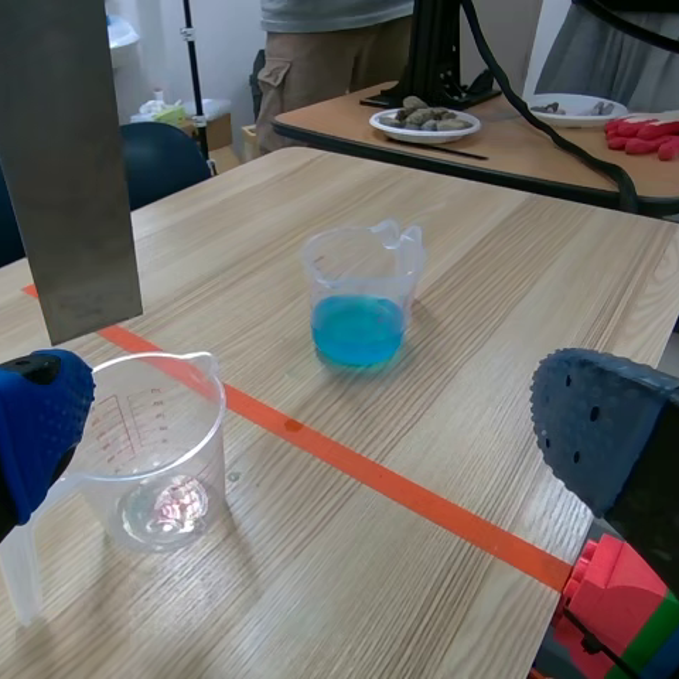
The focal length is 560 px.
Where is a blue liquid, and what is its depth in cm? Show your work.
Position in the image: (357, 328)
Opposite edges: (313, 331), (402, 331)
Size in pixels = 402 - 313 = 89 px
Actual size ~ 7.0 cm
Depth = focal length * actual size / size in pixels = 560 * 7.0 / 89 = 44.0 cm
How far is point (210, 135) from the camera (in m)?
2.30
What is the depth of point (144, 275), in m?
0.59
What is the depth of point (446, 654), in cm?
26.7
